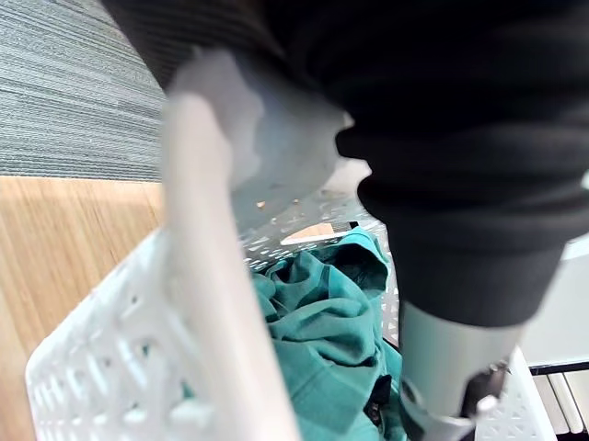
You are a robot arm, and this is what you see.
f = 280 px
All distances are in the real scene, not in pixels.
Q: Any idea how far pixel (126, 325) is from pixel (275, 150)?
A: roughly 0.057 m
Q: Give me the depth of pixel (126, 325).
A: roughly 0.069 m
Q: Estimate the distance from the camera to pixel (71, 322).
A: roughly 0.096 m
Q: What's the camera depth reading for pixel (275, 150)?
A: roughly 0.062 m
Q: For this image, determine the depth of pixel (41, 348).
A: roughly 0.124 m
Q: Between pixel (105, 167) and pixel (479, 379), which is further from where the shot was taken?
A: pixel (105, 167)
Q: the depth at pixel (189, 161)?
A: roughly 0.048 m
